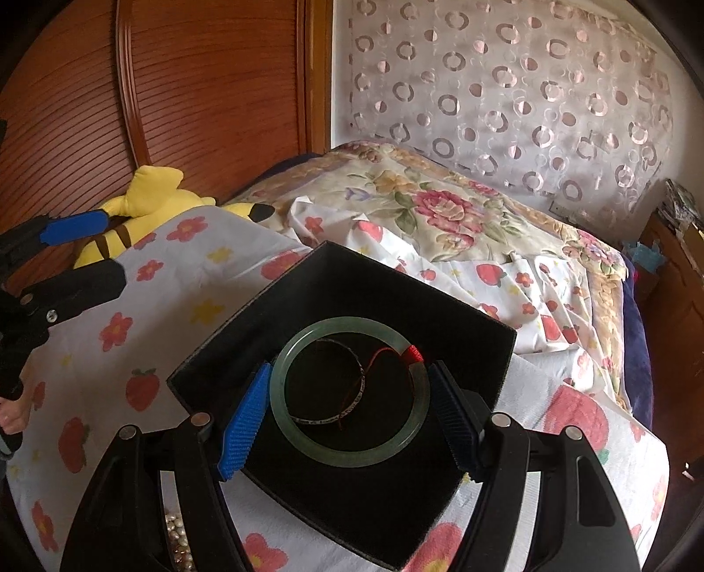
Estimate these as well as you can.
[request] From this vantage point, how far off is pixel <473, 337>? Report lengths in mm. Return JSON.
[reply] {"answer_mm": 134}
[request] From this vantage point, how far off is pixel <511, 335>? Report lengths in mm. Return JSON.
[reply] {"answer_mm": 122}
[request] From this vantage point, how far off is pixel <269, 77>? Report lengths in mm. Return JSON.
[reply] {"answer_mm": 721}
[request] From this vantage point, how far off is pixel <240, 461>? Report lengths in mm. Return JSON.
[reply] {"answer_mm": 70}
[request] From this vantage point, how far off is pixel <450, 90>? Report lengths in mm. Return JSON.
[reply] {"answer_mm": 1268}
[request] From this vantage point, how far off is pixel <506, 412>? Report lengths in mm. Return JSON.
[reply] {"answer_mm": 149}
